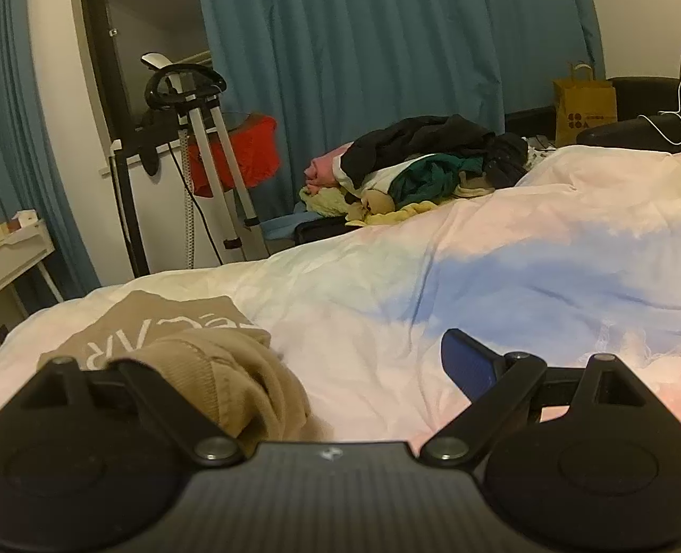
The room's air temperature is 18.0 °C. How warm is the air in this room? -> 18.0 °C
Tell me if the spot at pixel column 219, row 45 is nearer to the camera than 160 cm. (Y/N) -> Y
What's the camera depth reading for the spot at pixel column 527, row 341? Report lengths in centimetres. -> 33.1 cm
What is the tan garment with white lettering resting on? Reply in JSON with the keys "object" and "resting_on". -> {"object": "tan garment", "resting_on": "bed cover"}
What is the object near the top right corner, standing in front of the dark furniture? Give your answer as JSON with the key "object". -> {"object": "paper bag with handles"}
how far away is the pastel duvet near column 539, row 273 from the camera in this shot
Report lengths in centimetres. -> 39.8 cm
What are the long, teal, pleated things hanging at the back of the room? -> They are curtains.
